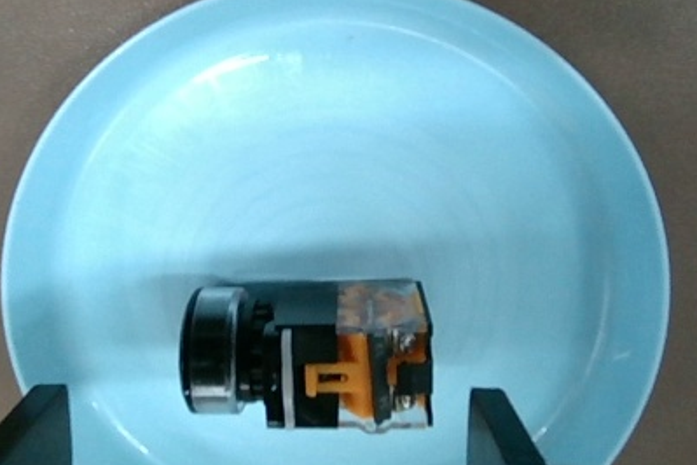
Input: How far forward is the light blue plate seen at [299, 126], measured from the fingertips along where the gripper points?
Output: Looks like 3.3 centimetres.
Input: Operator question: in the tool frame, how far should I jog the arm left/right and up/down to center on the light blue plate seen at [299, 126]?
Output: Move 0.7 centimetres to the right and 7.1 centimetres up.
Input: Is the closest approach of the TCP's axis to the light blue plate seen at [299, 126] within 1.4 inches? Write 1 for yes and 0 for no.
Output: 0
